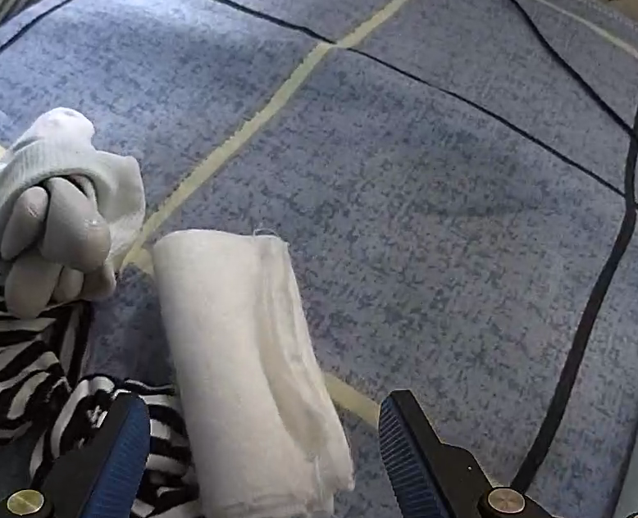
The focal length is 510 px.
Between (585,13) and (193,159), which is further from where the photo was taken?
(585,13)

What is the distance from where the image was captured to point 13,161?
14.7 cm

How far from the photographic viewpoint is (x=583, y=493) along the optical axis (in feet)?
0.502

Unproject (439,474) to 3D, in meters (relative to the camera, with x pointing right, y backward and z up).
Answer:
(0.024, -0.087, -0.040)

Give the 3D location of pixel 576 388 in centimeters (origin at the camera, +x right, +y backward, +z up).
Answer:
(10.1, -17.3, -4.9)

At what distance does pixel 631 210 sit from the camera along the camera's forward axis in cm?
21.8

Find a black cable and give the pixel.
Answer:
(548, 45)

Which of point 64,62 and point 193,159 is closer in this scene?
point 193,159

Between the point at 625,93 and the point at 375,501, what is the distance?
0.287 m

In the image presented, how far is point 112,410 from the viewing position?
3.97 inches

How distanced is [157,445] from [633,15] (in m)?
0.447

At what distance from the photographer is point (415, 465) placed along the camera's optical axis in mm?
94

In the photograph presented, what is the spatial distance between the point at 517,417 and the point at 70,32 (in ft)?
0.972

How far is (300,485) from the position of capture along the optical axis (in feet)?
0.393

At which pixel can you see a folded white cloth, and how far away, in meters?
(255, 378), 0.137 meters

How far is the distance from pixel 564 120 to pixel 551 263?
0.327 ft

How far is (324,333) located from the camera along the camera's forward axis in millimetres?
177

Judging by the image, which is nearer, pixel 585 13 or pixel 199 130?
pixel 199 130

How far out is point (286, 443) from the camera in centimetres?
12.6
